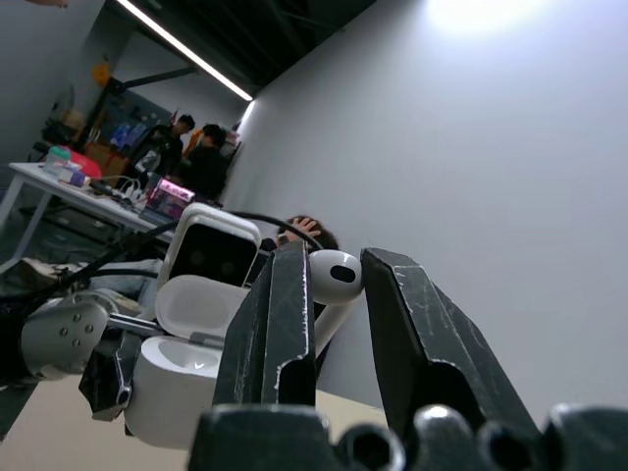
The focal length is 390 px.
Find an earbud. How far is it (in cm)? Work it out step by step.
Pixel: (337, 270)
Edge pixels: (334, 250), (338, 304)
Apparent span = √((338 − 334)² + (304 − 250)²) = 54 px
Actual span ≈ 1.4 cm
Depth = focal length × actual span ÷ apparent span = 390 × 1.4 ÷ 54 = 10.1 cm
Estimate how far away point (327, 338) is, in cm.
12.1
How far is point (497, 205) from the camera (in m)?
0.995
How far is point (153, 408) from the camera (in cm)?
13.1
